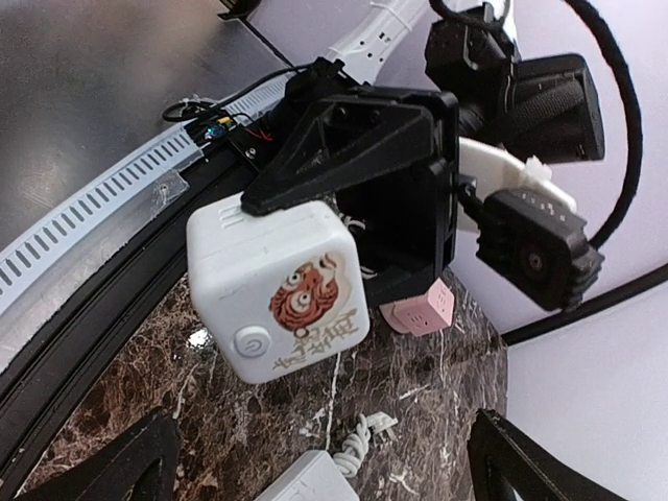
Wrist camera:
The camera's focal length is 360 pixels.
The tiger-printed charger @ (277, 287) stays put; to reach it, must the pink charger @ (421, 315) move farther from the camera or closer to it?

Closer

So in this frame, is the tiger-printed charger @ (277, 287) off to the right or the left of the gripper?

Left

which way does the pink charger @ (421, 315) need to move to get to the tiger-printed charger @ (277, 287)? left or right?

Left

